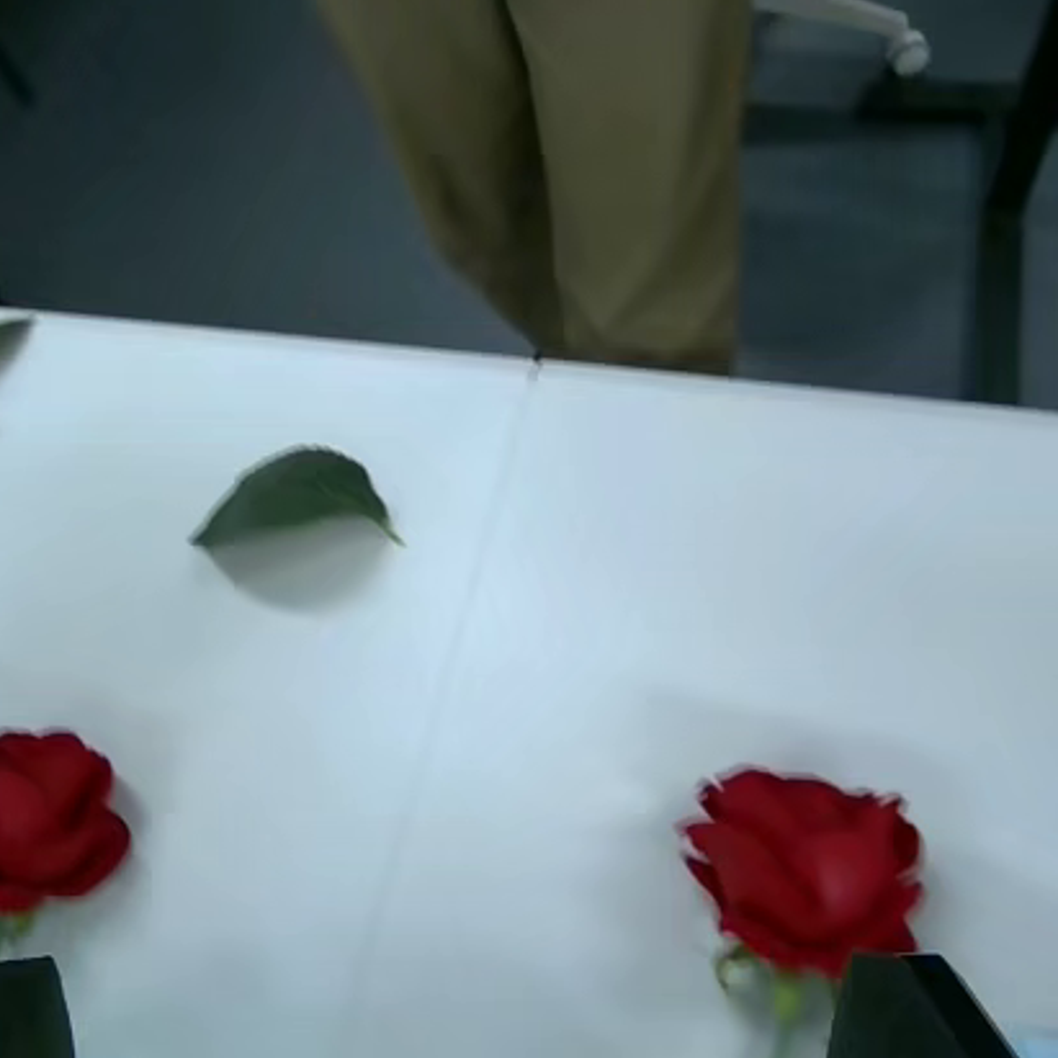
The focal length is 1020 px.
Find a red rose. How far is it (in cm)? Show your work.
Pixel: (786, 871)
Endpoints: (686, 859), (921, 890)
Span in pixels = √((921 - 686)² + (890 - 859)²) = 237 px
Actual span ≈ 8.4 cm
Depth = focal length · actual span / span in pixels = 1020 · 8.4 / 237 = 36.2 cm
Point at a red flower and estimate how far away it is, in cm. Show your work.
Pixel: (14, 819)
Endpoints: (18, 731), (29, 911)
Span in pixels = √((29 - 18)² + (911 - 731)²) = 180 px
Actual span ≈ 7.8 cm
Depth = focal length · actual span / span in pixels = 1020 · 7.8 / 180 = 44.2 cm
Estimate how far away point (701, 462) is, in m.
0.493
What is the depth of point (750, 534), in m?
0.470
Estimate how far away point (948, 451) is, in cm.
46.8
